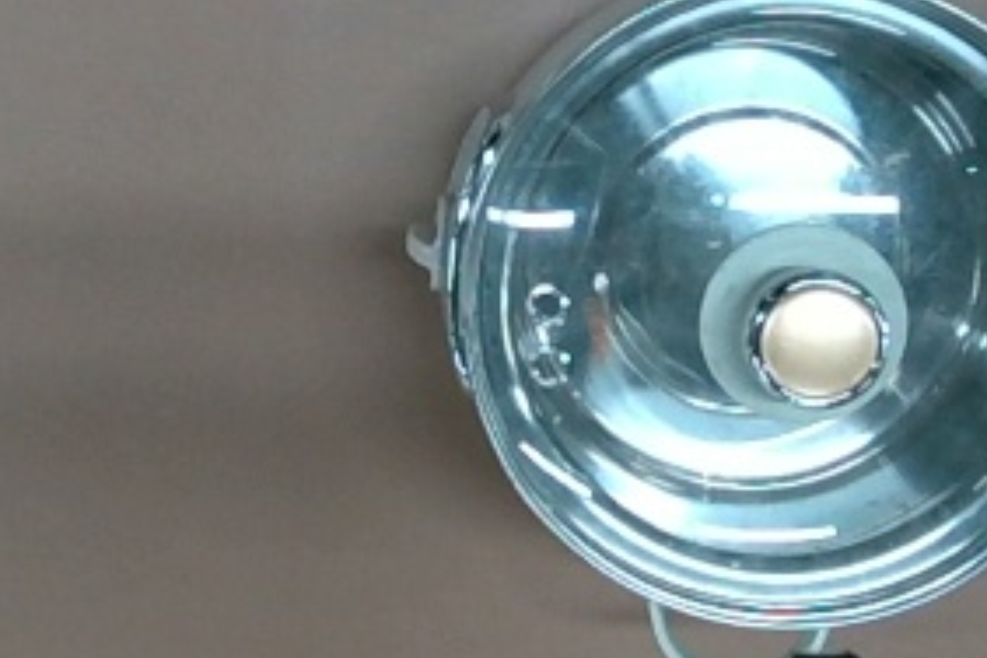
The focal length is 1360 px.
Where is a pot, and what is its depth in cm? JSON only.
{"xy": [792, 327], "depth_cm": 43.6}
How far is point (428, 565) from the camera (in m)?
0.640
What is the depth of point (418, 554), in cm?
64.0
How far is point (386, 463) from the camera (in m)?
0.636
